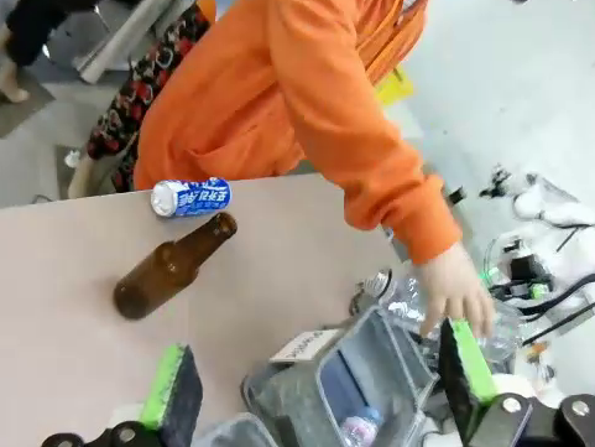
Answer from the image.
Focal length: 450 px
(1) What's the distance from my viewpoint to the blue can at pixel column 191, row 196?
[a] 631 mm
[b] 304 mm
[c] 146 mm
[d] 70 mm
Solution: [a]
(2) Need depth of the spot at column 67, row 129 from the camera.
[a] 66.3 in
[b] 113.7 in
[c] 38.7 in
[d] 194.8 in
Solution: [a]
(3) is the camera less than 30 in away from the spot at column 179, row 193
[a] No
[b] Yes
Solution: [b]
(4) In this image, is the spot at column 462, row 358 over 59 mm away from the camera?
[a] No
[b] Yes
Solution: [b]
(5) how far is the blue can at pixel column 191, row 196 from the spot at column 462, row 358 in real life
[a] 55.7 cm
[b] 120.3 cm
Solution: [a]
